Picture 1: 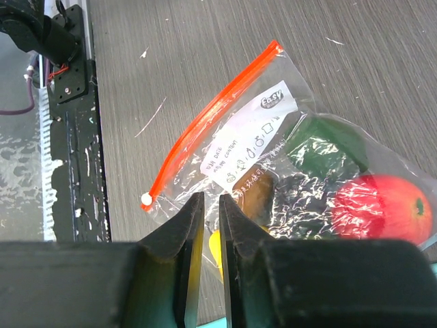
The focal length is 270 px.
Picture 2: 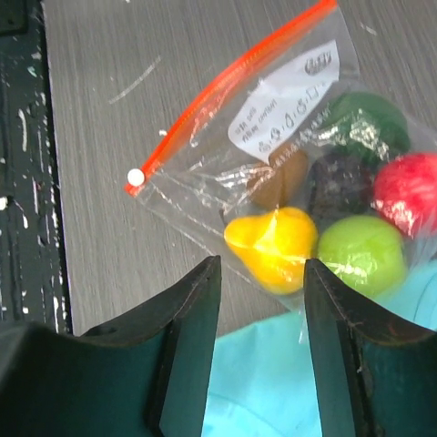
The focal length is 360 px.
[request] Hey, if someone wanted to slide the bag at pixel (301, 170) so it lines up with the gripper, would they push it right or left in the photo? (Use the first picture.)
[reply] left
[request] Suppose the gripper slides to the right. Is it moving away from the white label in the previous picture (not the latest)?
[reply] Nope
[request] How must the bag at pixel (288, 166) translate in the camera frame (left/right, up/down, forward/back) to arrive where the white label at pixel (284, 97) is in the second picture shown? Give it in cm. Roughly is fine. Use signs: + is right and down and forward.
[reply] [0, -6, 1]
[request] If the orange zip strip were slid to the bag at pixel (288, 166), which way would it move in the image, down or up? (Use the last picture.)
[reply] down
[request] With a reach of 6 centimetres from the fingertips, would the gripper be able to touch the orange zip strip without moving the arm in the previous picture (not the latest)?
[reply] Nope
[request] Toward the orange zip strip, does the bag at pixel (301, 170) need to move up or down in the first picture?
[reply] up
